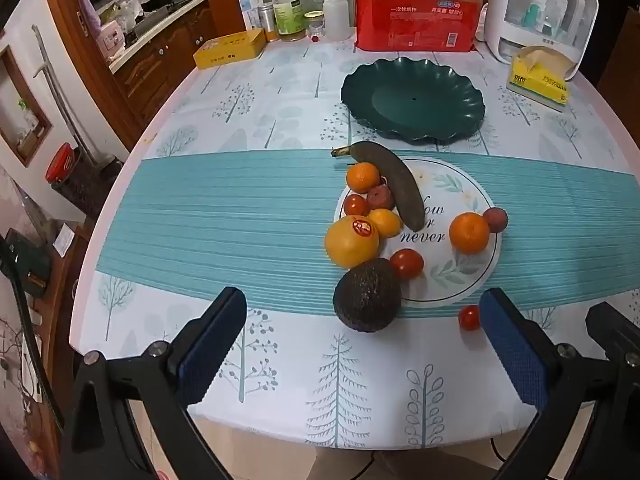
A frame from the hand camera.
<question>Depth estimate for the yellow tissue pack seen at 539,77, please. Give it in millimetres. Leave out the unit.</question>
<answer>421</answer>
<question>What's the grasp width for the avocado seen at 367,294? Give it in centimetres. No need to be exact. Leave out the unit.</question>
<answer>6</answer>
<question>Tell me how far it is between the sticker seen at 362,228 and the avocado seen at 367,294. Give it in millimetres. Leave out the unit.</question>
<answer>66</answer>
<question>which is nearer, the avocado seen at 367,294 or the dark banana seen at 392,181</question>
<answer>avocado</answer>
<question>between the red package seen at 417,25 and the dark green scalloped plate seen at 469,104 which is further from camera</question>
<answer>red package</answer>
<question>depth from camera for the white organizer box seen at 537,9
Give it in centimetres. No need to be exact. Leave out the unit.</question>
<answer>44</answer>
